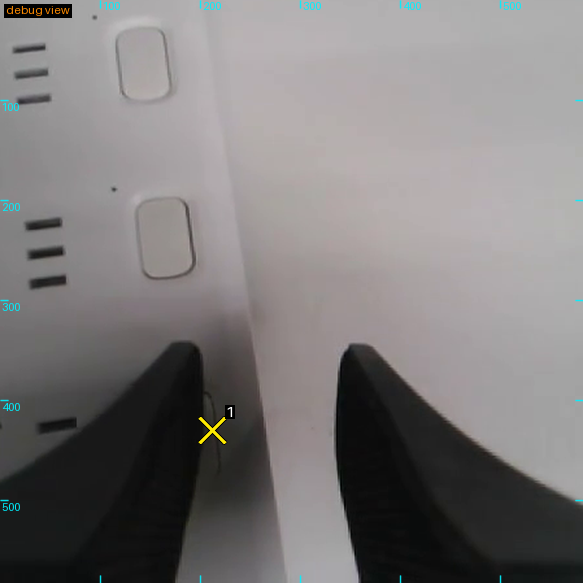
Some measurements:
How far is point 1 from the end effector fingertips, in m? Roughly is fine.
0.02m
